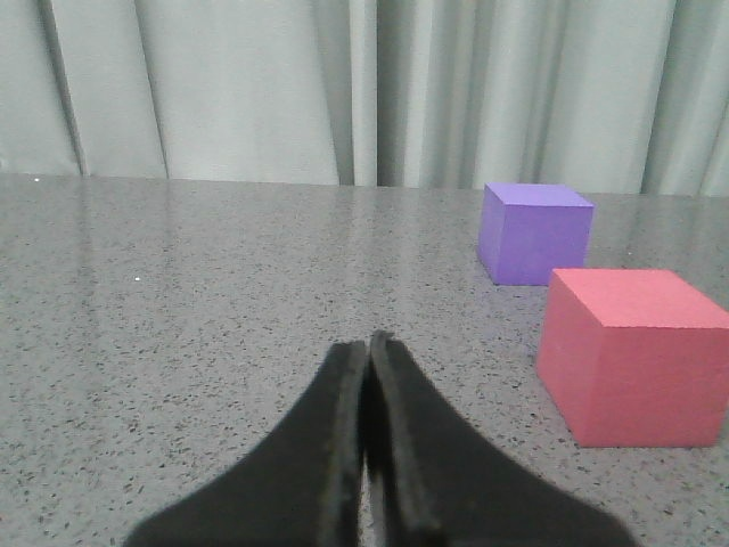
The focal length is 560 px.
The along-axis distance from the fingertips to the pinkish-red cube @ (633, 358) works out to 0.099m.
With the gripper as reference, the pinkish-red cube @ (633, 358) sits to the right.
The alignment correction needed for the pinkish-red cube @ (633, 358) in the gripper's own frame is 0.110m right and 0.049m down.
